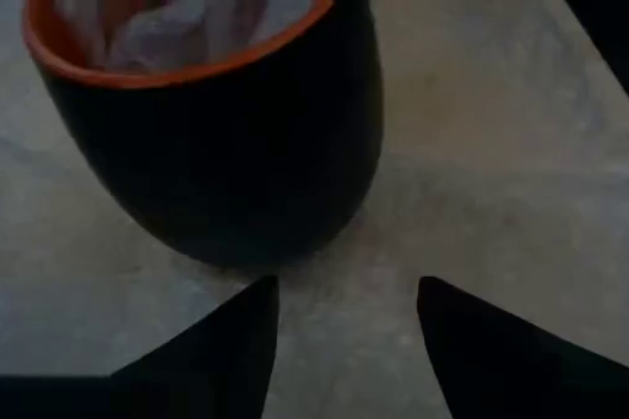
State whether the mug located at (221,135) appears left or right of the gripper. Reply in plain English.
Left, no doubt.
Ignoring left-right and up-down, how far ahead of the fingers along the approach axis is the mug located at (221,135)? Reply in plain English.
0.7 centimetres or so.
camera view, up or down, to get the fingers pointed at the mug located at (221,135)
Reply in plain English.
Up, in its own frame.
